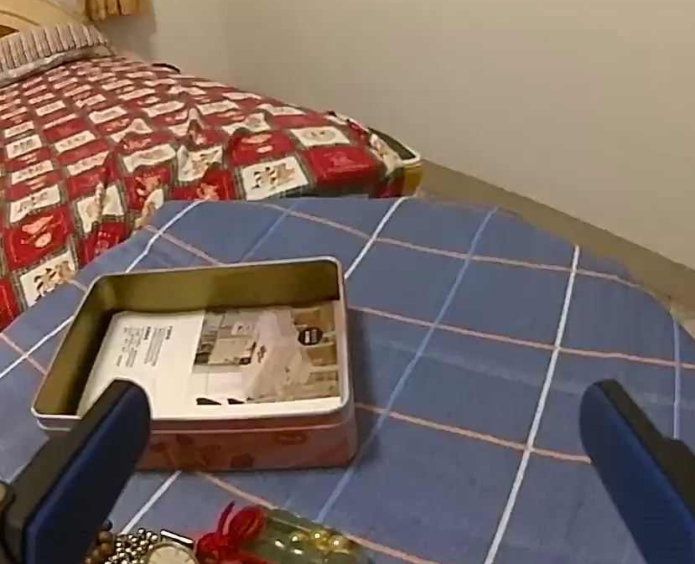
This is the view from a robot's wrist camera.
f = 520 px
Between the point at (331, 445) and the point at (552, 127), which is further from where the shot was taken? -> the point at (552, 127)
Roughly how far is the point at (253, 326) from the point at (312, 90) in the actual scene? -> 186.2 centimeters
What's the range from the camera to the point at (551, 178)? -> 140.6 centimeters
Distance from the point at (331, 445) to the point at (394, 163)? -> 48.7 centimeters
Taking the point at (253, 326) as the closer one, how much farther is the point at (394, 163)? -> 29.6 centimeters
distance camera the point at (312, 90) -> 205.3 centimeters
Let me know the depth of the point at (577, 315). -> 36.1 centimeters
